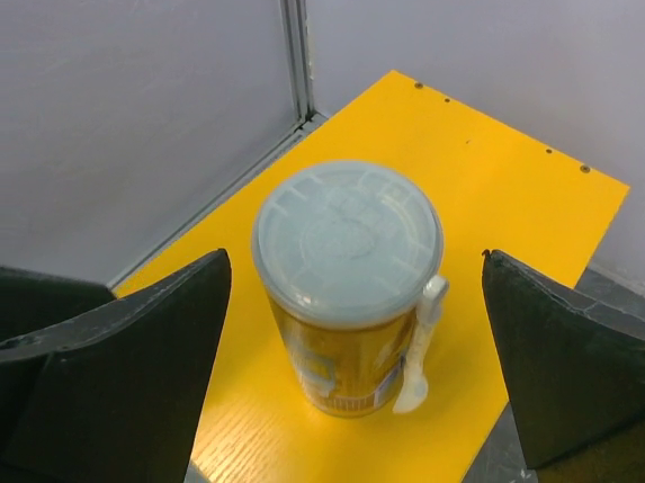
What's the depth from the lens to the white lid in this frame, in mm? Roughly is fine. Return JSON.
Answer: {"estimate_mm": 149}
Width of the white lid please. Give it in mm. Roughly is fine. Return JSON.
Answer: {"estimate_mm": 63}
